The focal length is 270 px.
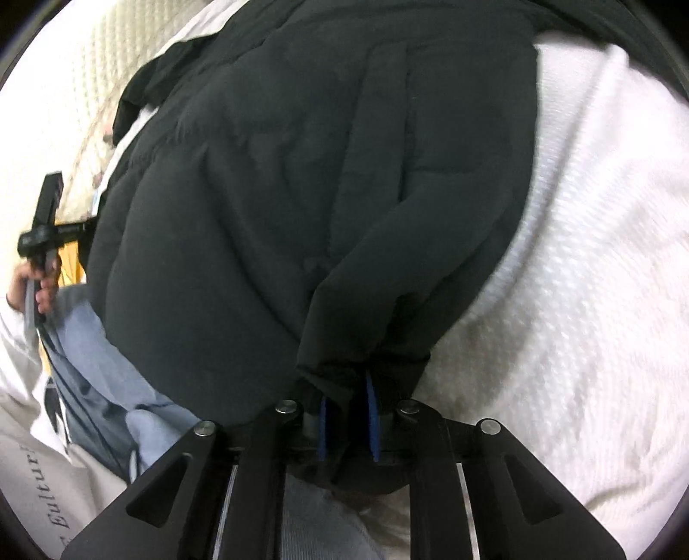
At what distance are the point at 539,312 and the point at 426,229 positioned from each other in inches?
3.03

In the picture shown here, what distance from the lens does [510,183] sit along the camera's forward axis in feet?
0.369

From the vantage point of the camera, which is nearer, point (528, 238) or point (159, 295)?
point (528, 238)

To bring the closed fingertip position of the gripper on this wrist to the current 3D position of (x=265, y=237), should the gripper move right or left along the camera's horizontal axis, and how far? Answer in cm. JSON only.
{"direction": "left", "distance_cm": 4.2}

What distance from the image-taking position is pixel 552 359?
0.104 m

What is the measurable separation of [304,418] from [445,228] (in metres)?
0.096

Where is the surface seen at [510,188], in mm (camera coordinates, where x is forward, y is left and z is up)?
(113, -90, 53)

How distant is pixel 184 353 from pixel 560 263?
21.7 centimetres

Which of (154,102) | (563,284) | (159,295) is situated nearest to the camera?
(563,284)

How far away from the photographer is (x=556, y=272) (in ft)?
0.349

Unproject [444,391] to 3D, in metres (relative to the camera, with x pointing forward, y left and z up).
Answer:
(0.128, -0.056, -0.056)

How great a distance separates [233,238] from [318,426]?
4.34 inches

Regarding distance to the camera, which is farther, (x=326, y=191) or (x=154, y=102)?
(x=154, y=102)

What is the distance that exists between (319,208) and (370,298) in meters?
0.059

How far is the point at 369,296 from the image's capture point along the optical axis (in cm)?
10.4

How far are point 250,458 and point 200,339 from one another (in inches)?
3.70

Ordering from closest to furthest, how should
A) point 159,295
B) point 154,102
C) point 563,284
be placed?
point 563,284
point 159,295
point 154,102

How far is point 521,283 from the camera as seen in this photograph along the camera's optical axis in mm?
117

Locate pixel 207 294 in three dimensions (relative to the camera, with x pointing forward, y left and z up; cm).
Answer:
(13.5, 7.5, -0.4)

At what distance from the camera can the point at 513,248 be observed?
117mm

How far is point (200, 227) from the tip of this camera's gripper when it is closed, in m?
0.114

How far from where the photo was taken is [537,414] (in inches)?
3.99

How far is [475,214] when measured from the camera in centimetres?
11.2

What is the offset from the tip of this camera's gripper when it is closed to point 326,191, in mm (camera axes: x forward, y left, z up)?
(5, 9, 88)

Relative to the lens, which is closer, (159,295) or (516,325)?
(516,325)

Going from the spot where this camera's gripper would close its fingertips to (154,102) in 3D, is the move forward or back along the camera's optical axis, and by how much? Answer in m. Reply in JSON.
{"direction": "forward", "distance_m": 0.202}

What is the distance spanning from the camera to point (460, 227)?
0.111 metres
